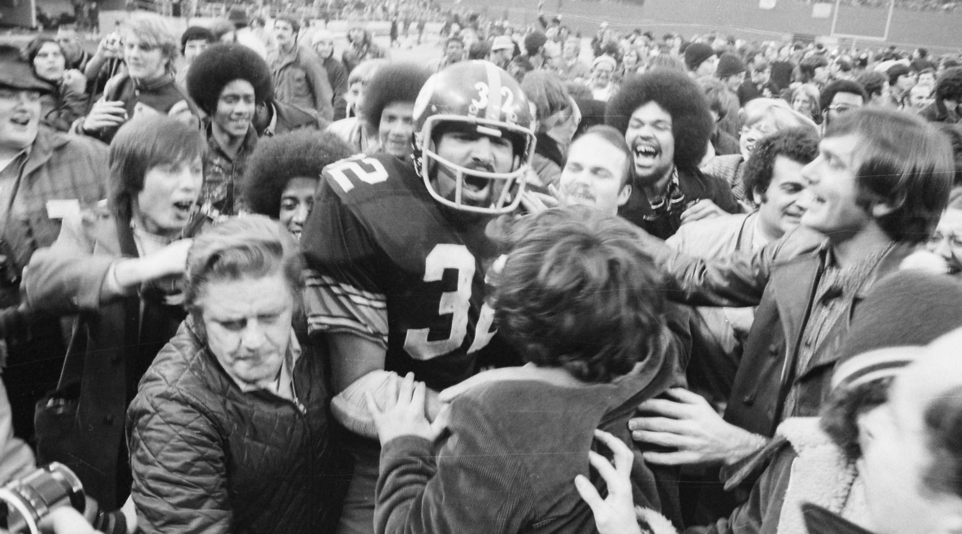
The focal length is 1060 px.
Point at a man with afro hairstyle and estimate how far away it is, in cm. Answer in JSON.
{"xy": [227, 118], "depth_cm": 289.6}
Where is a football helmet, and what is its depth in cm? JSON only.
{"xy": [483, 116], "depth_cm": 204.8}
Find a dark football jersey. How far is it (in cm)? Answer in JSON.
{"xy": [398, 270], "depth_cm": 205.2}
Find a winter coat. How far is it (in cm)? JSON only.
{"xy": [99, 346], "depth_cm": 212.8}
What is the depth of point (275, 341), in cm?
199.4
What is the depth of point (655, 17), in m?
2.512
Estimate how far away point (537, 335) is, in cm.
179.1
